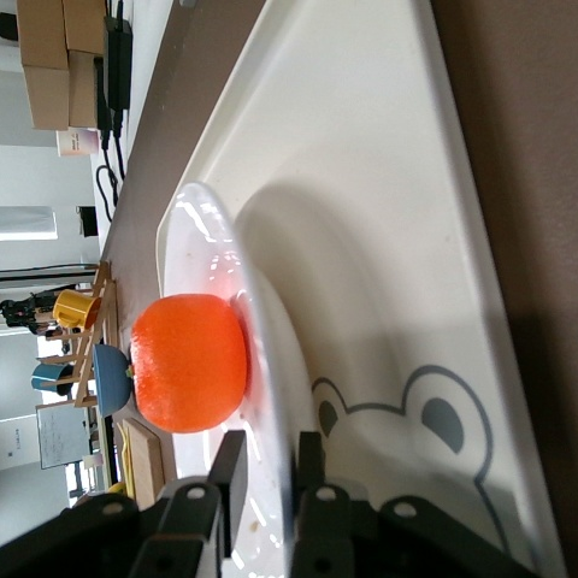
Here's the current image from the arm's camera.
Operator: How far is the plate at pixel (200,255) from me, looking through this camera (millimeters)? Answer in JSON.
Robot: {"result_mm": 247}
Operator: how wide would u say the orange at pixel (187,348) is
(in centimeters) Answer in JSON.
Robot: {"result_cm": 5.0}
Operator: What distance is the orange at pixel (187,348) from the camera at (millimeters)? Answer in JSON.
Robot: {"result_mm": 201}
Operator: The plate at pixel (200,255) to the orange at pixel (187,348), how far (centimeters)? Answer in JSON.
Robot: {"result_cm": 6.4}
